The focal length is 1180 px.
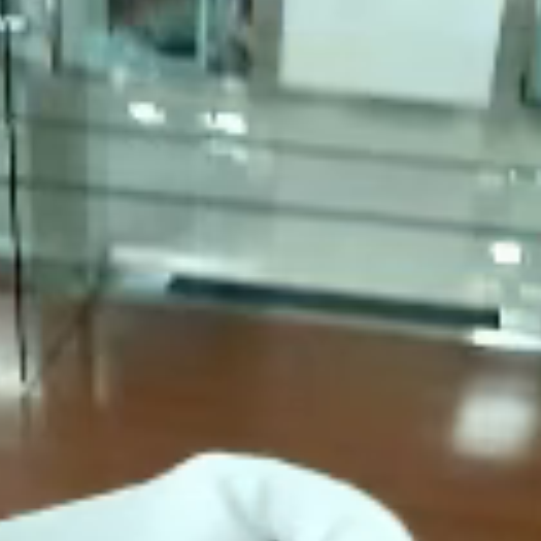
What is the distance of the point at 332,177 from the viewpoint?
2514mm

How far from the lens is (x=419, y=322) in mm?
2616

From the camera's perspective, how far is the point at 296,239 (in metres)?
2.59

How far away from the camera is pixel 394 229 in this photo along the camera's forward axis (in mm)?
2548
